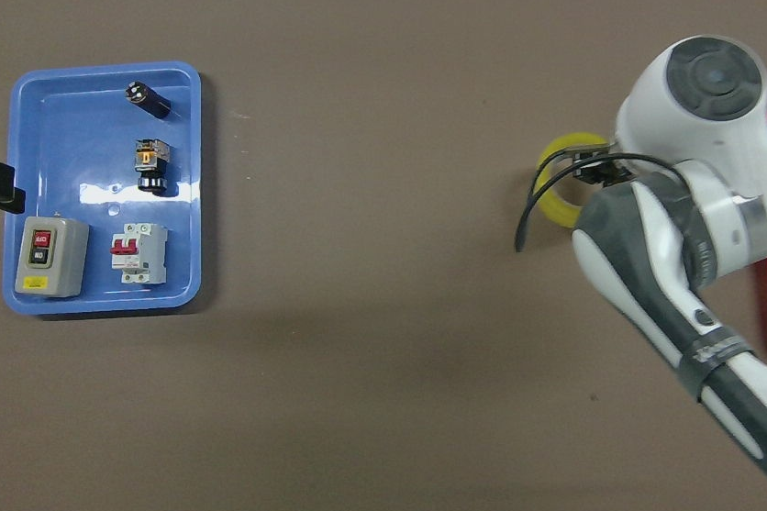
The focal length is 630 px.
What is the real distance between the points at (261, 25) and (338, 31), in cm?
11.0
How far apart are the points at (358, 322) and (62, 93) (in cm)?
52.3
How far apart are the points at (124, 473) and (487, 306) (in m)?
0.518
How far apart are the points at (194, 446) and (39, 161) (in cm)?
44.5
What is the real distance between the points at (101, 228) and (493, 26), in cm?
60.6
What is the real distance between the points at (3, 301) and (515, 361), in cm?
68.7
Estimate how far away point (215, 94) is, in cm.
87.2
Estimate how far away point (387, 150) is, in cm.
87.2
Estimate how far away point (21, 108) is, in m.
0.855
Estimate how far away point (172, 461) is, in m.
0.814
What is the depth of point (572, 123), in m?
0.876
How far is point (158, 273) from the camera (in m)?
0.819
